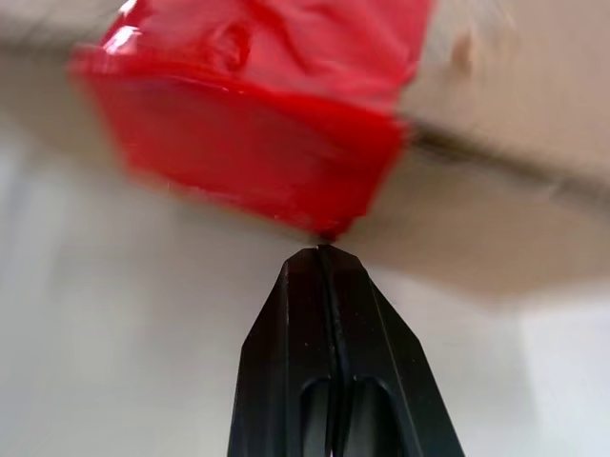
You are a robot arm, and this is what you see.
| depth separation the point at (291, 285) to the point at (56, 258) | 0.04 m |
| depth separation the point at (292, 300) to the point at (530, 363) | 0.03 m |
| the point at (359, 215)-the point at (428, 375) closer to camera | the point at (428, 375) |
| the point at (304, 300) distance to camera | 0.07 m |
| 3D dist the point at (56, 258) to the point at (304, 300) | 0.09 m |
